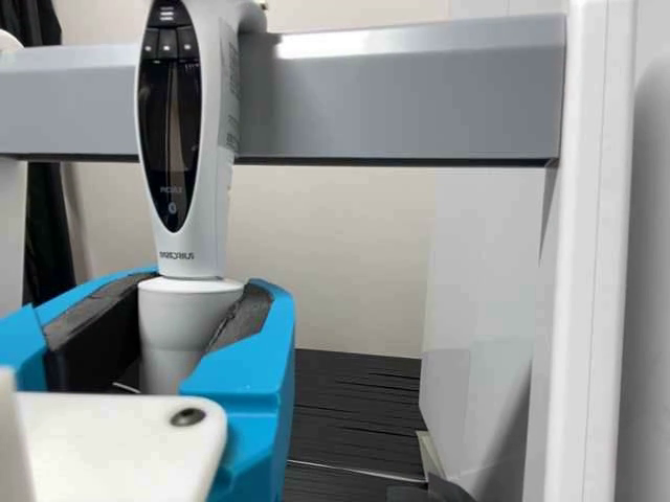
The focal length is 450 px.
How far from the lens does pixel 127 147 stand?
0.197 metres

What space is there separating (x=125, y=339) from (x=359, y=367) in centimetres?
59.2

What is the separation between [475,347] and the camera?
1.098 feet

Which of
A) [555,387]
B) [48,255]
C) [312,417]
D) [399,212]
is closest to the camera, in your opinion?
[555,387]

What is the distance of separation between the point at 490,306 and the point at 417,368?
0.390 meters

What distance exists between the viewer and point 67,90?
0.204 m

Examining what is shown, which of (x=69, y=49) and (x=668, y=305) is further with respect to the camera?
(x=69, y=49)

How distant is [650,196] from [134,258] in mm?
975

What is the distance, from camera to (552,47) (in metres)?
0.156

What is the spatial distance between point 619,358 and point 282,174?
2.511 ft

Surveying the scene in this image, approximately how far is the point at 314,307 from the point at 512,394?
0.647m

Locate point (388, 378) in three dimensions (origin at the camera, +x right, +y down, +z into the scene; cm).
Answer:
(7.7, 18.0, 64.9)

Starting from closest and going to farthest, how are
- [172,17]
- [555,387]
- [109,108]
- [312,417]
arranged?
[172,17]
[555,387]
[109,108]
[312,417]

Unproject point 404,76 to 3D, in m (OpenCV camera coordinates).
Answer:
(0.026, -0.064, 0.168)

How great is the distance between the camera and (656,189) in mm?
171

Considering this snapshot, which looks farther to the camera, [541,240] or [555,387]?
[541,240]

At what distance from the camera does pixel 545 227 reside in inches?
6.55

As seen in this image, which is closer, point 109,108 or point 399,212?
point 109,108

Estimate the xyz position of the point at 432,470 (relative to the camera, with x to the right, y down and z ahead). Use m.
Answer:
(0.099, 0.221, 0.465)

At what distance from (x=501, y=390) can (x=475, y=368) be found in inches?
1.73

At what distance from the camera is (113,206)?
3.159ft

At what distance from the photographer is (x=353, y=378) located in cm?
65.0

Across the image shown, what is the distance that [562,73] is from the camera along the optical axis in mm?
155
